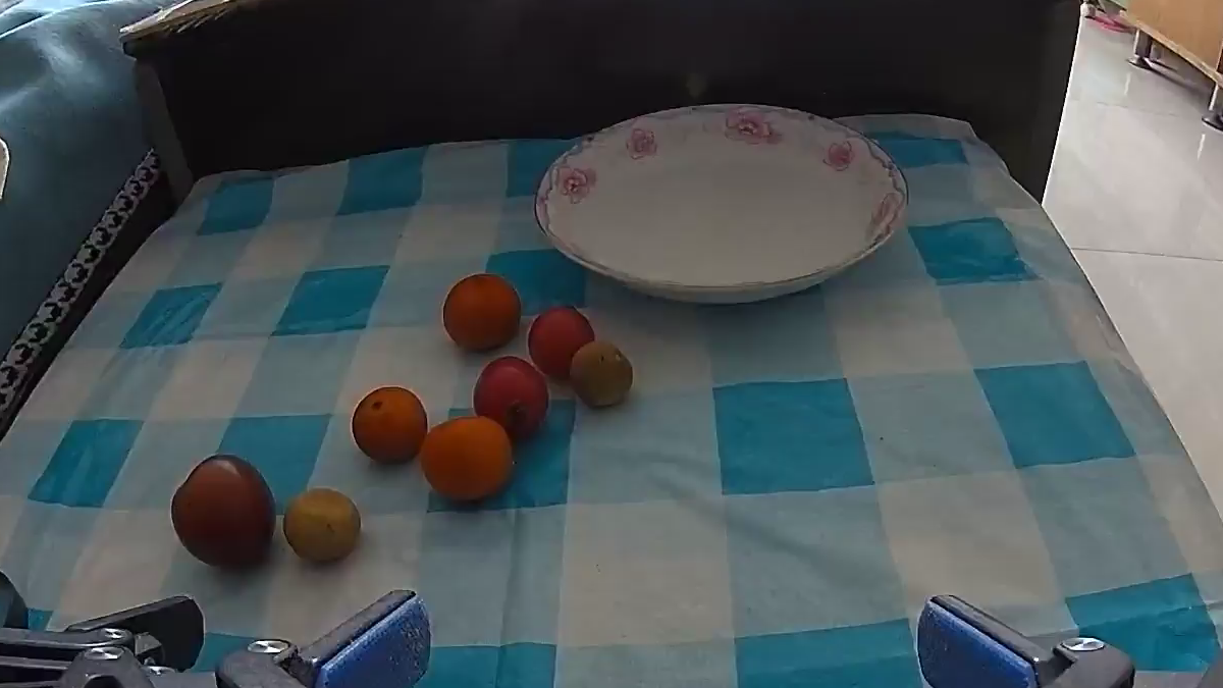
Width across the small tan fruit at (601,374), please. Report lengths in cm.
Approximately 2.5 cm

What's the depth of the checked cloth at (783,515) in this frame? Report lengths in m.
Approximately 0.258 m

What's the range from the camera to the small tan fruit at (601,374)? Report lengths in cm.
Approximately 29.1 cm

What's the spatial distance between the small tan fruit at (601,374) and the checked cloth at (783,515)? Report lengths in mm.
Approximately 89 mm

